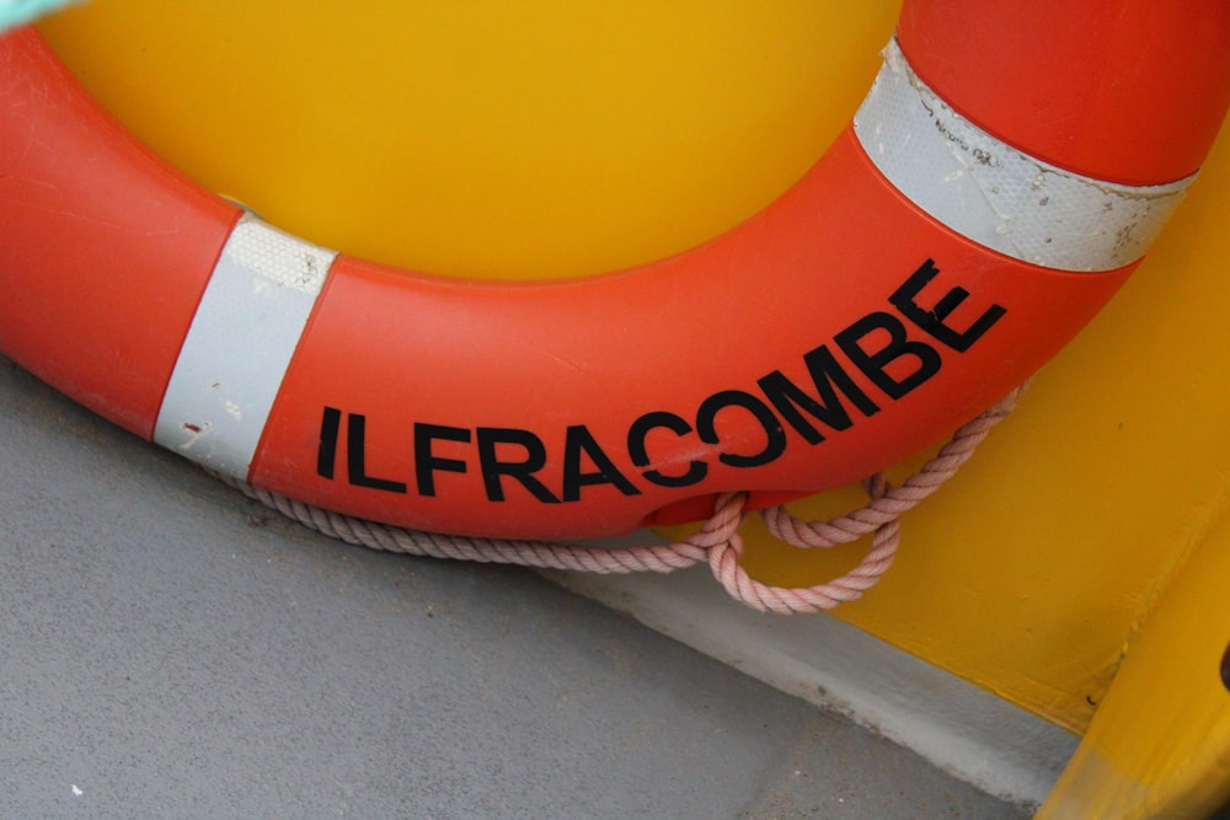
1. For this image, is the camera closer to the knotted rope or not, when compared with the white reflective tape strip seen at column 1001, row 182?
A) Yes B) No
B
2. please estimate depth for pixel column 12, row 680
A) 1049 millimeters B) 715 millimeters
A
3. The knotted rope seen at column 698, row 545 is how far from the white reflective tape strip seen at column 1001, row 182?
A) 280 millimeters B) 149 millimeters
A
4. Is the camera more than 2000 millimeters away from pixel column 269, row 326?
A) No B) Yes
A
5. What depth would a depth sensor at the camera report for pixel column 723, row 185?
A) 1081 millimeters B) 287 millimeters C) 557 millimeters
A
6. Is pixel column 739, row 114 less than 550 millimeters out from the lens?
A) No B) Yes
A
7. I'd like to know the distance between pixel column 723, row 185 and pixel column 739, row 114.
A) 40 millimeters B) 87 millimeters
A
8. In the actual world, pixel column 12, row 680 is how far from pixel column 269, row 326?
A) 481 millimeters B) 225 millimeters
B
